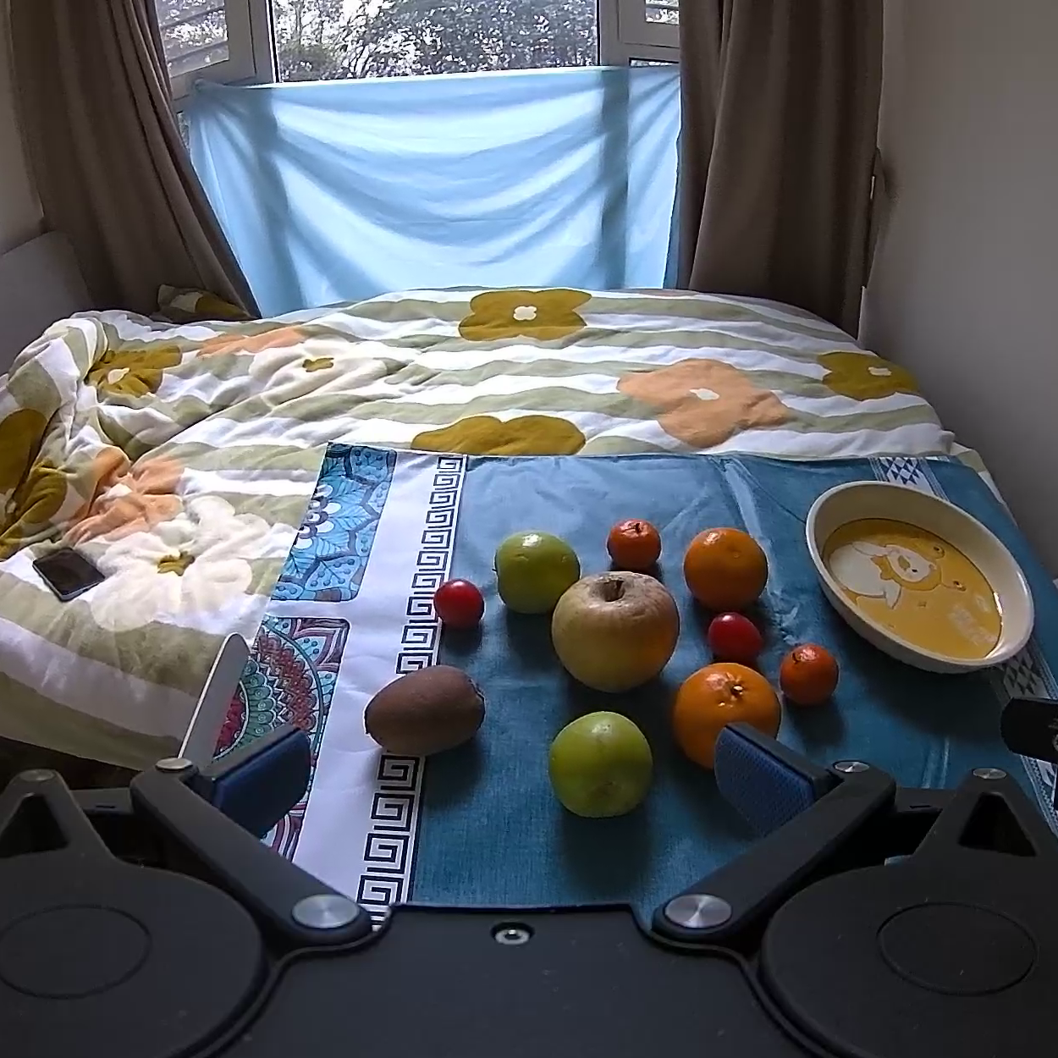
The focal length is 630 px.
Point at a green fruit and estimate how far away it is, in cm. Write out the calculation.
Position in the image: (600, 769)
Edge pixels: (600, 712), (600, 817)
Span in the image = 817 - 712 = 105 px
Physical span ~ 5.3 cm
Depth = focal length * physical span / span in the image = 630 * 5.3 / 105 = 31.8 cm
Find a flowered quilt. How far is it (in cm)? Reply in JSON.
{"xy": [158, 449], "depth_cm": 98.0}
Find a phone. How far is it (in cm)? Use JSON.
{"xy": [64, 570], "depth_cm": 75.5}
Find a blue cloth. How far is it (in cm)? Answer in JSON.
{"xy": [342, 189], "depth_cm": 140.4}
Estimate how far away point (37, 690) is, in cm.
63.8
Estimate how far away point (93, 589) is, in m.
0.72
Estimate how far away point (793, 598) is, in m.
0.42
